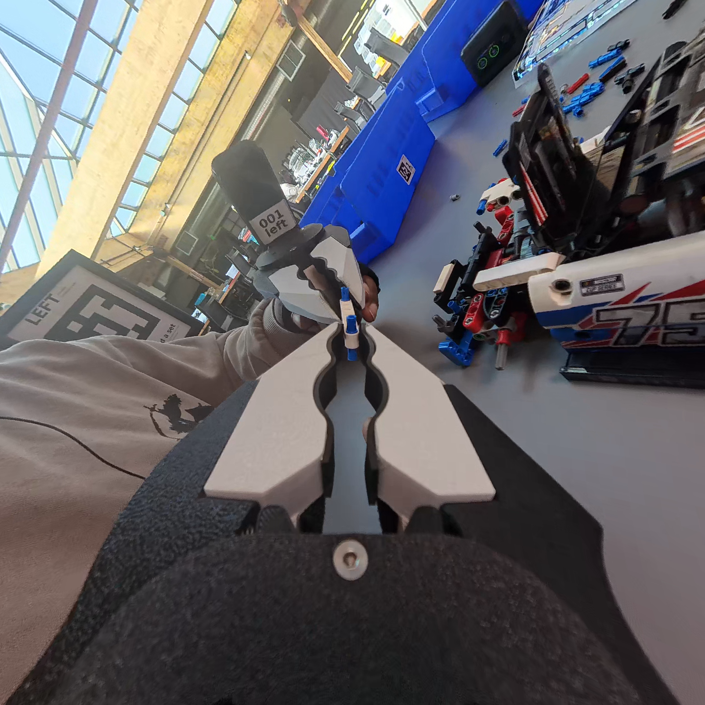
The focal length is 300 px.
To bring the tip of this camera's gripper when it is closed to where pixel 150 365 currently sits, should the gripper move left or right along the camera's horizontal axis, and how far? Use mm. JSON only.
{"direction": "left", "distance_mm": 276}

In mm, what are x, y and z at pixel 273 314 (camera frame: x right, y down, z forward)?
(-95, -45, 354)

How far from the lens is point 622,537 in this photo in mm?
99

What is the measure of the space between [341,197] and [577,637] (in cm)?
69.0

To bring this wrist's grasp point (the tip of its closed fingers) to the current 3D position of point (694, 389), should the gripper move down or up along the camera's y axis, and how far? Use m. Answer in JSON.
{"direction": "down", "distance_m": 0.028}

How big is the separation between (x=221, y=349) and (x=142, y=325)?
38.1 cm

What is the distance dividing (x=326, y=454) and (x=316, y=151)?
15.617ft

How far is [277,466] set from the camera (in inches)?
2.71

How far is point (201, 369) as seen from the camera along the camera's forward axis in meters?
0.446

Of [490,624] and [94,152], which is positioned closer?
[490,624]

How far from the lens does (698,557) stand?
0.085 m

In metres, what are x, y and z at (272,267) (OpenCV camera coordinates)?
(-0.071, -0.076, 0.263)

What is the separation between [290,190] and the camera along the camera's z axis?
4.197 meters

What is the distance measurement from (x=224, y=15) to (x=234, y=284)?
4.487 m

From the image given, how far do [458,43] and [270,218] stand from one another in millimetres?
453

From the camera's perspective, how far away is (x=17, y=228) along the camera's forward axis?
425.0 cm

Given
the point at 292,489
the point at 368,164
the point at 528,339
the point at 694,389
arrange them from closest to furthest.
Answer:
the point at 292,489 → the point at 694,389 → the point at 528,339 → the point at 368,164

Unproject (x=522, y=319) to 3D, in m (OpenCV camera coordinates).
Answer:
(0.094, -0.018, 0.164)

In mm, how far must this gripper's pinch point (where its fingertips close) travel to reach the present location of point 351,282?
55

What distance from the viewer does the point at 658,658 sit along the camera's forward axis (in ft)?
0.269

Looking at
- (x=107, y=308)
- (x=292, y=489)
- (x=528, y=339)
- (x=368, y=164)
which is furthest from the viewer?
(x=107, y=308)

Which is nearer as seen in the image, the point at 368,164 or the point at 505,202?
the point at 505,202

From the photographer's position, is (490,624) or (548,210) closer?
(490,624)

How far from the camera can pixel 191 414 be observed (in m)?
0.358

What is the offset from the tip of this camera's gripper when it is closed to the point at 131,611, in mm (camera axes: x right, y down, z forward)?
(-33, 53, -109)

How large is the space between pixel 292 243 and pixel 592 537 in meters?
0.274

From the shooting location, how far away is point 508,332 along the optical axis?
158 millimetres
